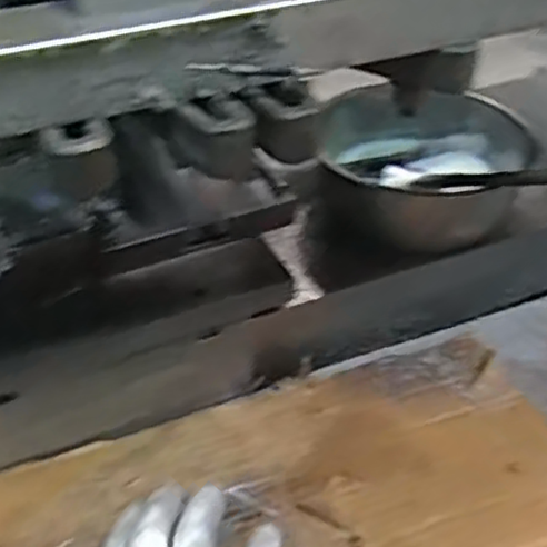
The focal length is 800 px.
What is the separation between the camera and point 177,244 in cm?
59.9

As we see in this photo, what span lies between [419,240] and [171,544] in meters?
0.321

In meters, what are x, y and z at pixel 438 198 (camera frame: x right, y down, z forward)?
(0.128, -0.058, 0.617)

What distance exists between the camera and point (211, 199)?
610 millimetres

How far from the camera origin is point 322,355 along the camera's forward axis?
0.648 m

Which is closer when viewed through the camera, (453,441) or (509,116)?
(453,441)

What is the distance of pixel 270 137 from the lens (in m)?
0.389

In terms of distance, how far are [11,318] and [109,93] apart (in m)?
0.215

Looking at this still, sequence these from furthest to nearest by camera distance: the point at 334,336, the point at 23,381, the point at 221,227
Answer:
the point at 334,336 → the point at 221,227 → the point at 23,381

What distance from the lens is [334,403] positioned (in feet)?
1.969

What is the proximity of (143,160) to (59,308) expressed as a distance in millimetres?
134

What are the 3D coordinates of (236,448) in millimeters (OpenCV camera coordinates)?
(-26, 124, 570)

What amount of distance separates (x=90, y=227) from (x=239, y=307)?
0.123m

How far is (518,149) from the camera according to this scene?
0.708 metres

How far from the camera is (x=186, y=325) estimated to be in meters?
0.567

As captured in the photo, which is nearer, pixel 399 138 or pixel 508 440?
pixel 508 440

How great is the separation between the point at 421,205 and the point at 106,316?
25.7cm

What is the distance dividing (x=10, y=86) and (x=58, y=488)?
0.978ft

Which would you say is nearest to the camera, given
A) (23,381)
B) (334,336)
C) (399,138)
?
(23,381)

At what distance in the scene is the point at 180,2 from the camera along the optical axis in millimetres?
367

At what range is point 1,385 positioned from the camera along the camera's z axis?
52.1 cm

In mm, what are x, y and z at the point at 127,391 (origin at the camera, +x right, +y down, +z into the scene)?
(-105, 85, 577)

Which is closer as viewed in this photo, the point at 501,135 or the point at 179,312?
the point at 179,312
